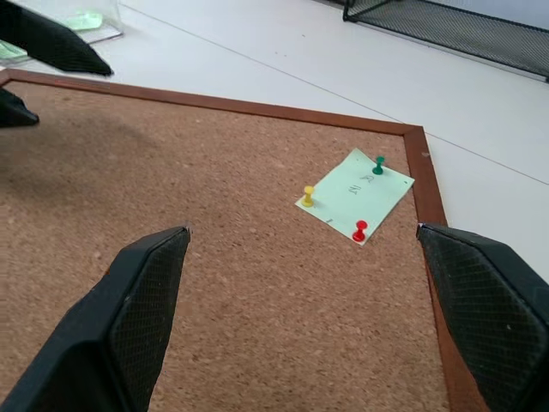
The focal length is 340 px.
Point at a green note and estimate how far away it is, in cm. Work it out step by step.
Pixel: (353, 196)
Opposite edges: (330, 172), (385, 217)
Span in pixels = √((385 - 330)² + (217 - 172)²) = 71 px
Actual span ≈ 5.1 cm
Distance from the camera = focal length × actual span / span in pixels = 340 × 5.1 / 71 = 24.4 cm
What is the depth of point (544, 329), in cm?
5.6
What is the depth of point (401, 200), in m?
0.225
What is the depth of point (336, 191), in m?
0.228
